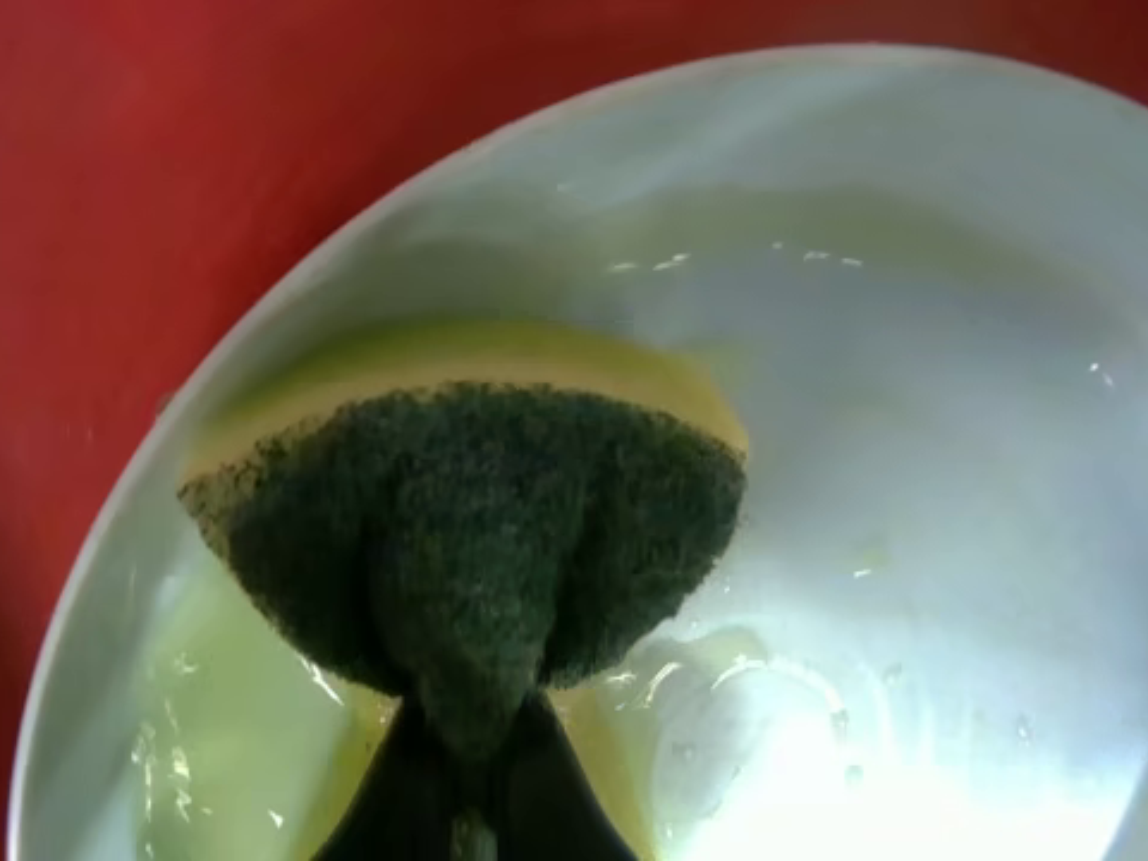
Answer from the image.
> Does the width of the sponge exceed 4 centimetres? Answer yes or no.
yes
